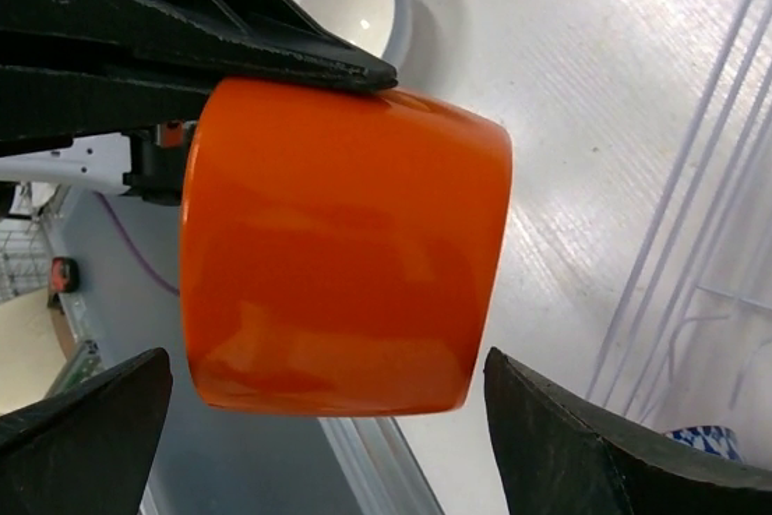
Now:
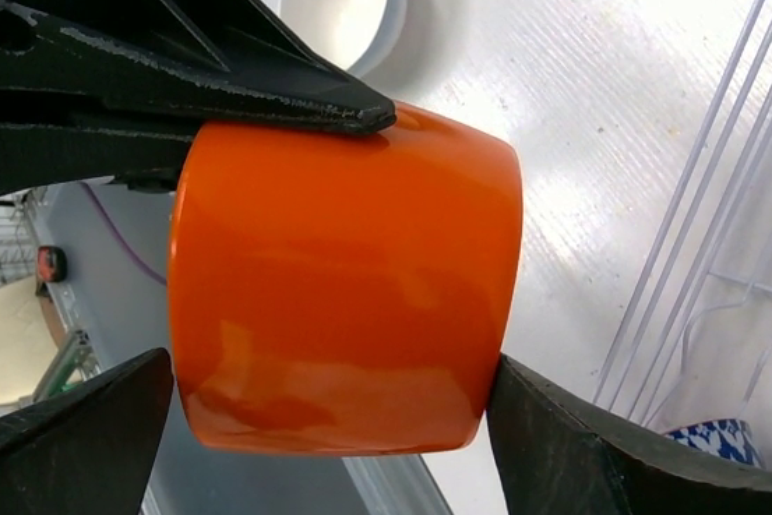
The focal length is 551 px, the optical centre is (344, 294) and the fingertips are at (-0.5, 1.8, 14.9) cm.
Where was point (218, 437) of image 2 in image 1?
[225, 398]
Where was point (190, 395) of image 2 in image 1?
[199, 361]
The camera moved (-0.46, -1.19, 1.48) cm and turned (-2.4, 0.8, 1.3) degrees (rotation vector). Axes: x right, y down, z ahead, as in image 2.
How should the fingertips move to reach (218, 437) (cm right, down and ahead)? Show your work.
In image 1: (225, 398)
Lens distortion: small
Corrected for the turn = (225, 398) rotated by (2.4, -0.8, -1.3) degrees = (220, 377)
Disparity in y = 377 - 437 = -60 px
Pixels from centre = 377 - 294 = 83 px
Depth = (focal length * move down - pixels from centre * move ahead) / disparity = (551 * (-1.19) - 83 * 1.48) / (-60) = (-655.69 - 122.84) / (-60) = -778.53 / (-60) = 13.0 cm
Right of the camera = (x - centre x) * depth / focal length = (218 - 344) * 13.0 / 551 = -3.0 cm
Down from the camera = (y - centre y) * depth / focal length = (437 - 294) * 13.0 / 551 = 3.4 cm
Offset = (right, down, depth) - fingertips = (-3.0, 3.4, 13.0) - (-0.5, 1.8, 14.9) = (-2.5, 1.6, -1.9) cm
Between the fingers? maybe
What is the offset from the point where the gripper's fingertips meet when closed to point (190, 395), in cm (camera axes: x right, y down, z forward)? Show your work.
In image 1: (199, 361)
Lens distortion: small
Corrected for the turn = (199, 361) rotated by (2.4, -0.8, -1.3) degrees = (193, 341)
Disparity in y = 341 - 395 = -54 px
Pixels from centre = 341 - 294 = 47 px
Depth = (focal length * move down - pixels from centre * move ahead) / disparity = (551 * (-1.19) - 47 * 1.48) / (-54) = (-655.69 - 69.56) / (-54) = -725.25 / (-54) = 13.4 cm
Right of the camera = (x - centre x) * depth / focal length = (190 - 344) * 13.4 / 551 = -3.7 cm
Down from the camera = (y - centre y) * depth / focal length = (395 - 294) * 13.4 / 551 = 2.5 cm
Offset = (right, down, depth) - fingertips = (-3.7, 2.5, 13.4) - (-0.5, 1.8, 14.9) = (-3.2, 0.7, -1.5) cm
Between the fingers? maybe
